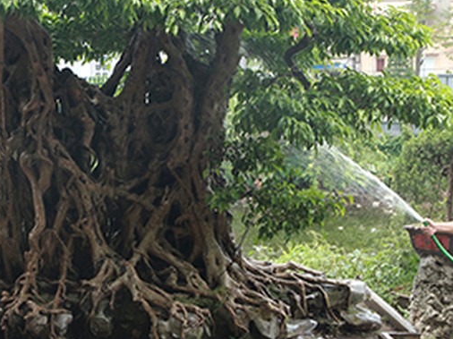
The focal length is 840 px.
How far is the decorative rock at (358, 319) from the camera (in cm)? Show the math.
Edge pixels: (344, 310), (380, 329)
Real span ≈ 27.1 cm
Apparent span = √((380 - 344)² + (329 - 310)²) = 41 px
Depth = focal length · real span / apparent span = 840 · 27.1 / 41 = 555.2 cm
